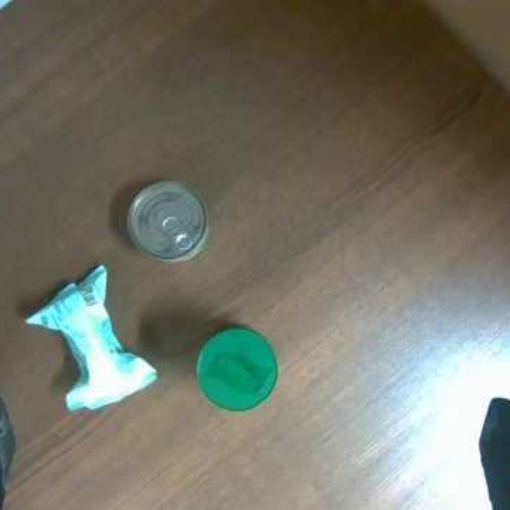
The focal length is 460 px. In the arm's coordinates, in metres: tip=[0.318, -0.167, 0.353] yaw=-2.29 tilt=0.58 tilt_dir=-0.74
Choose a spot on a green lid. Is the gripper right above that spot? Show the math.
Green lid: at (235, 363)
Going straight down, the gripper lands at: (245, 350)
Error right in the image ≈ -0.008 m
Error up in the image ≈ -0.010 m
Image right, in the arm's axes = (cos(yaw), sin(yaw)) = (cos(-2.29), sin(-2.29)) = (-0.659, -0.752)
Image up, in the arm's axes = (-sin(yaw), cos(yaw)) = (0.752, -0.659)
Move = error right × image right + error up × image up = -0.008 × (-0.659, -0.752) + (-0.010) × (0.752, -0.659) = (-0.002, 0.013) m
Target = tip + move = (0.318, -0.167) + (-0.002, 0.013) = (0.316, -0.154) m
Distance to move = √((-0.002)² + 0.013²) = 0.013 m
Lined up (within 0.02 m)? 0.013 < 0.02, so yes
